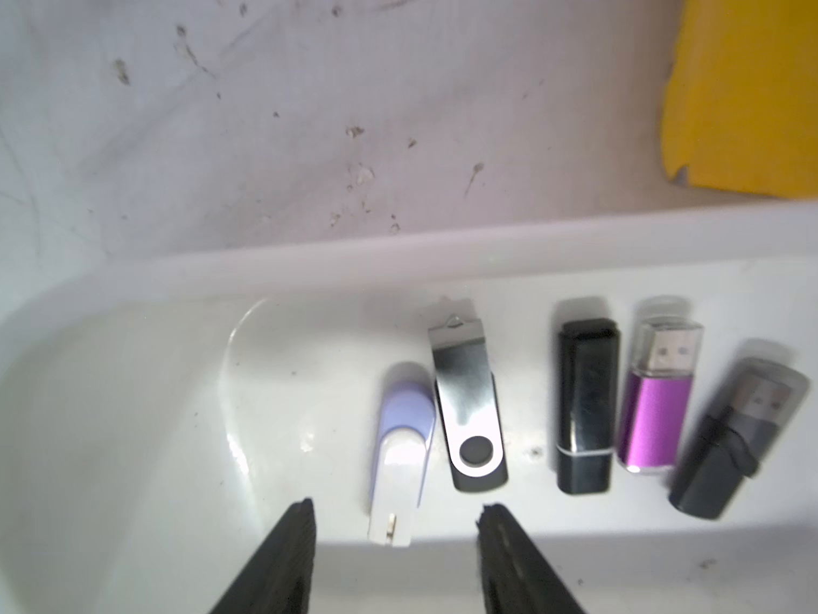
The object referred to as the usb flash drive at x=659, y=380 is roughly 2 inches long.
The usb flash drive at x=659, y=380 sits 4 inches from the camera.
